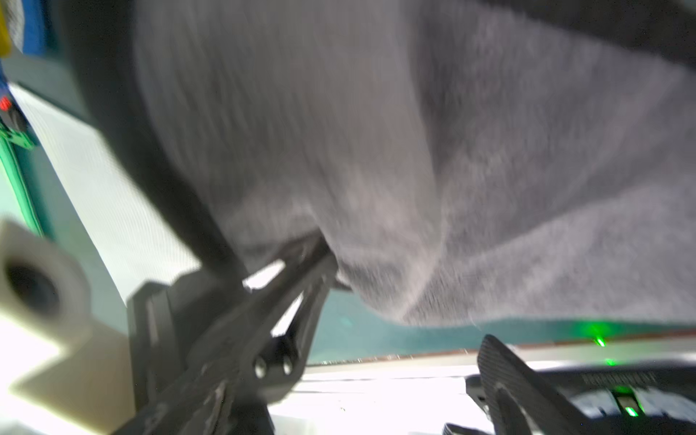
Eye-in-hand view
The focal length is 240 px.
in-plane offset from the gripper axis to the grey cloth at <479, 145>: right 1.9 inches; up 2.6 inches
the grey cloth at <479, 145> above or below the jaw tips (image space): above
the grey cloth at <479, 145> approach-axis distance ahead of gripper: 1.6 inches
